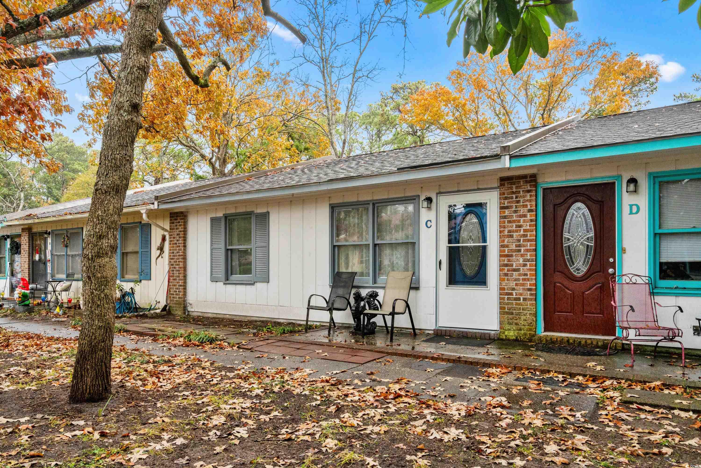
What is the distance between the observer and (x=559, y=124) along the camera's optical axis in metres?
8.13

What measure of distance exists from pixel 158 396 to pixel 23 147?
8.44m

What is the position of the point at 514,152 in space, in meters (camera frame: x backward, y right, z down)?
(-6.16, 2.11, -1.04)

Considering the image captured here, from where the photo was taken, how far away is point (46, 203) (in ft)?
144

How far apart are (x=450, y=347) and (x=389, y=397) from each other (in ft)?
7.18

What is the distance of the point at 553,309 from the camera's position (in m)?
6.30

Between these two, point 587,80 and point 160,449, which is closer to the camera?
point 160,449

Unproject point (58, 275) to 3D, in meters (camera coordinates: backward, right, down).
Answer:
(-14.16, -8.64, 1.23)

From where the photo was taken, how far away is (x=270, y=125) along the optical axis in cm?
2350

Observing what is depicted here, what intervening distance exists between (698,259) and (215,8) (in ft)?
39.0

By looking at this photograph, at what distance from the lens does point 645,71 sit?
20234 millimetres

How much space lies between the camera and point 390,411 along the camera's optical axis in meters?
3.85

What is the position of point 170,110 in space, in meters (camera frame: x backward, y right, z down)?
(-13.24, -4.97, -3.40)

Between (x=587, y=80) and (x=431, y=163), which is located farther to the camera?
(x=587, y=80)

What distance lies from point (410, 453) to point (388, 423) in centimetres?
54

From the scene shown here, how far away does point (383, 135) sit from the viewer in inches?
1161

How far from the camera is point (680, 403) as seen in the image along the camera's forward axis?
149 inches

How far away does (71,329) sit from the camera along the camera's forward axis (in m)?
9.01

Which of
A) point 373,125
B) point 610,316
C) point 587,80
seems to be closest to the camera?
point 610,316

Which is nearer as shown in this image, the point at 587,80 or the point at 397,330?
the point at 397,330

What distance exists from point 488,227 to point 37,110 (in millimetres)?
6956

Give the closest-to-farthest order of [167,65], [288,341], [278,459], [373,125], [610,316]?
[278,459], [610,316], [288,341], [167,65], [373,125]

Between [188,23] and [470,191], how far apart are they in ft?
29.1
